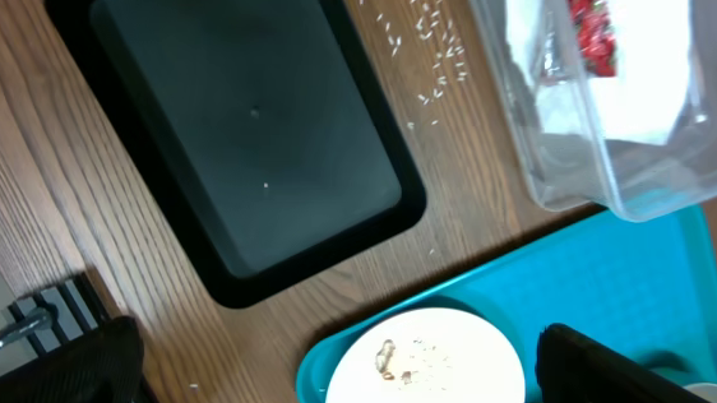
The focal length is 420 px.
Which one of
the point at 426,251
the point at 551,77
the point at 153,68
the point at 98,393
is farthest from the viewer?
the point at 426,251

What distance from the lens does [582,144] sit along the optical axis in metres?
0.368

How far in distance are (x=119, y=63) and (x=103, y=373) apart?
0.299 m

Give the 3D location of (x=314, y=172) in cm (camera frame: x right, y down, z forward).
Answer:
(-3.7, -2.4, 34.8)

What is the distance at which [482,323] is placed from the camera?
1.242ft

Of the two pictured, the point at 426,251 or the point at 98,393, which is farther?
the point at 426,251

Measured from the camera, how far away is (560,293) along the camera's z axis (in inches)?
16.00

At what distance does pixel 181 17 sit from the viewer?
1.015ft

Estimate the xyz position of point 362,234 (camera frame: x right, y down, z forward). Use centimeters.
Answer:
(0.4, 2.8, 36.4)

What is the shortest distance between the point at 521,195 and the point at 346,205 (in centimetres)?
16.2

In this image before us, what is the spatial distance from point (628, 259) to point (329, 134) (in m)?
0.315

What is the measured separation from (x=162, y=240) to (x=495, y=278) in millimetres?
298

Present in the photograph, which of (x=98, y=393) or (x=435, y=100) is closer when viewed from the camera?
(x=98, y=393)

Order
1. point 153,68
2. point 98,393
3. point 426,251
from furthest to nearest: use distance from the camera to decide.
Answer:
1. point 426,251
2. point 153,68
3. point 98,393

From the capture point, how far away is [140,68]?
1.020ft

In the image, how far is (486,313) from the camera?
397mm

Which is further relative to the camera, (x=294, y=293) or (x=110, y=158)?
(x=294, y=293)

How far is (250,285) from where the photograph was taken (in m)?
0.355

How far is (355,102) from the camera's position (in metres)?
0.342

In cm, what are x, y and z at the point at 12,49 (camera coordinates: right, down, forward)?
(-25.9, -11.4, 29.5)

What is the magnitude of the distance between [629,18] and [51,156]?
46.8cm

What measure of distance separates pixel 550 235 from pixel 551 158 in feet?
0.228

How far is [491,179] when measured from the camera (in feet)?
1.235
